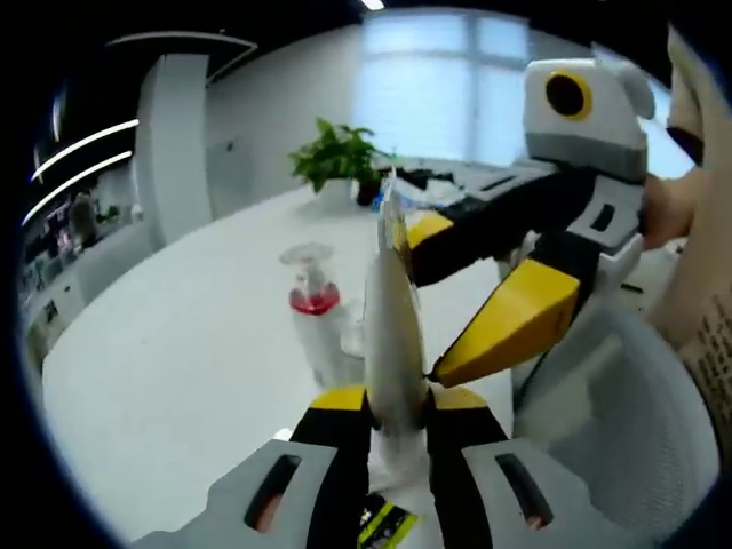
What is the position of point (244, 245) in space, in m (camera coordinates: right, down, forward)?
(-0.437, -0.109, 0.629)

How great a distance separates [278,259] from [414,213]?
1.757ft

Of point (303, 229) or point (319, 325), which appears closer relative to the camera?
point (319, 325)

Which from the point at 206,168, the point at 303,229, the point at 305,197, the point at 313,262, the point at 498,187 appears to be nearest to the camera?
the point at 498,187

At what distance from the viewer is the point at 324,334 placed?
20.1 centimetres

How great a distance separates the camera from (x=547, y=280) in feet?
0.20

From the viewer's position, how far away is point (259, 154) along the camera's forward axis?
220.0 centimetres

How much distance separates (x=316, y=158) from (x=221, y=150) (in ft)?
8.65

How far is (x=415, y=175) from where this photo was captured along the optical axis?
4.202 ft

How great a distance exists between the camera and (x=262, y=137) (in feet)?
6.84

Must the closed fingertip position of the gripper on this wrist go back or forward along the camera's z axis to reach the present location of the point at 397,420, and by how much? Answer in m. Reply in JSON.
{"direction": "back", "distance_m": 0.045}

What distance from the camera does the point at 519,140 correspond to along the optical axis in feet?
5.49

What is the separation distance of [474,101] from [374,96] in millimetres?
898

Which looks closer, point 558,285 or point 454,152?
point 558,285

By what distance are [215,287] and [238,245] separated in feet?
0.82

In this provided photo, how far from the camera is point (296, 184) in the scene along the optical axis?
2.33 m

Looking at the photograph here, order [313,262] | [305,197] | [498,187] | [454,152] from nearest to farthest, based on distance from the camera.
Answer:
[498,187] → [313,262] → [305,197] → [454,152]

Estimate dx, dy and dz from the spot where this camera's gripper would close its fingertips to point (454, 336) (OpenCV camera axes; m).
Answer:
(0.096, 0.029, 0.211)

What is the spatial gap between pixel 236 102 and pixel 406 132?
217.1 centimetres

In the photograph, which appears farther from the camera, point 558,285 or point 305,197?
point 305,197

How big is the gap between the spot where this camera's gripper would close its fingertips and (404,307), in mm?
68

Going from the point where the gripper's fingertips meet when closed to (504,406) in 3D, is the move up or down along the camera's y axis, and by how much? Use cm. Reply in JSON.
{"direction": "down", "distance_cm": 9.3}

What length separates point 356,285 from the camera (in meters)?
0.45

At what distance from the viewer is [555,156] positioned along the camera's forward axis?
10.0 centimetres

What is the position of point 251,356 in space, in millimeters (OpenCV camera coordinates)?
(-194, 104, 289)

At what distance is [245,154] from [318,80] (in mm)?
1230

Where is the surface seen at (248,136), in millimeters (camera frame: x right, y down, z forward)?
(-1635, -1684, 2091)
